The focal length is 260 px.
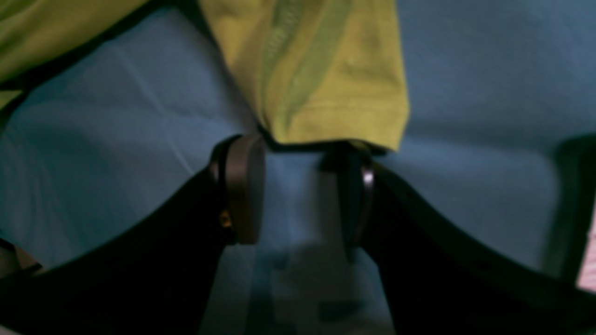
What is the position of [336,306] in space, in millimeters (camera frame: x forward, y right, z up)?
(125, 19, -68)

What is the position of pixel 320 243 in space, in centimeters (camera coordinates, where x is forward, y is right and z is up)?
(12.5, 1.1, -3.7)

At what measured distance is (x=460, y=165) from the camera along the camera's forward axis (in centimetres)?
10.0

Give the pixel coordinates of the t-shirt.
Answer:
(326, 83)

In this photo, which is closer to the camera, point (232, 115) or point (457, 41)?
point (457, 41)

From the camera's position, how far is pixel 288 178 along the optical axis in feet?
0.41

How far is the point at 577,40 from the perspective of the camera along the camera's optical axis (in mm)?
82

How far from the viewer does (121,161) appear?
17.7cm

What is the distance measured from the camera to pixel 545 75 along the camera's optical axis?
0.284 ft

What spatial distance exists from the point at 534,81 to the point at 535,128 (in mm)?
16

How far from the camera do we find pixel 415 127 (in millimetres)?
103

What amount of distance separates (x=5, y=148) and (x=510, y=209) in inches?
14.81

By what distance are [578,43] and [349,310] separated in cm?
13.5

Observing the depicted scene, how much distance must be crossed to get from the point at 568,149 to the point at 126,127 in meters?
0.23

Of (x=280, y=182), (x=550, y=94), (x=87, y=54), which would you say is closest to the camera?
(x=550, y=94)

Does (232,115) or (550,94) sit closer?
(550,94)

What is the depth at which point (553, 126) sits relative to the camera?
87 mm

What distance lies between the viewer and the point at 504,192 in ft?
0.31
